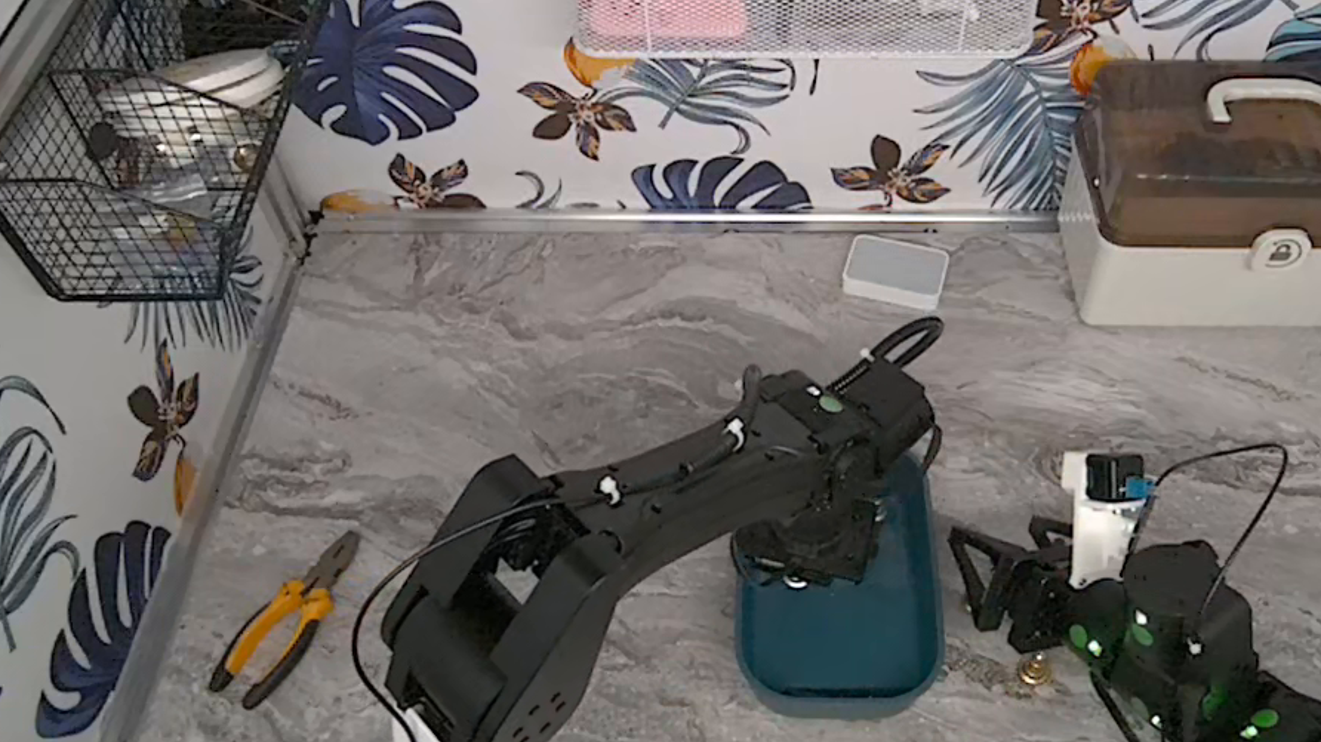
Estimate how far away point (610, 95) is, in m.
1.158
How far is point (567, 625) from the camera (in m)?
0.506
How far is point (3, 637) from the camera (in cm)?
80.9
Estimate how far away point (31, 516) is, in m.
0.839
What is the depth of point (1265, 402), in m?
1.096
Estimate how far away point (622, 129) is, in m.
1.201
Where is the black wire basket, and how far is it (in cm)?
(123, 129), 82.9 cm
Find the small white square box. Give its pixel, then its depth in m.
(901, 271), 1.174 m
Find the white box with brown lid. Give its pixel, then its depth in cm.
(1200, 193), 104.6 cm
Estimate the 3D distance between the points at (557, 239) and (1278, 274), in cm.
74.1
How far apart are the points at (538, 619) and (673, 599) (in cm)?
45.2
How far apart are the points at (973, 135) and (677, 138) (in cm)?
32.0
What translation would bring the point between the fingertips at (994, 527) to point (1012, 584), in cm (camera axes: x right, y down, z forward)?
-0.7, 2.3, -9.3
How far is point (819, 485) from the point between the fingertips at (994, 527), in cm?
22.9
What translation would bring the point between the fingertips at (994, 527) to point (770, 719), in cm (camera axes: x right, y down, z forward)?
-17.1, 16.1, 4.3
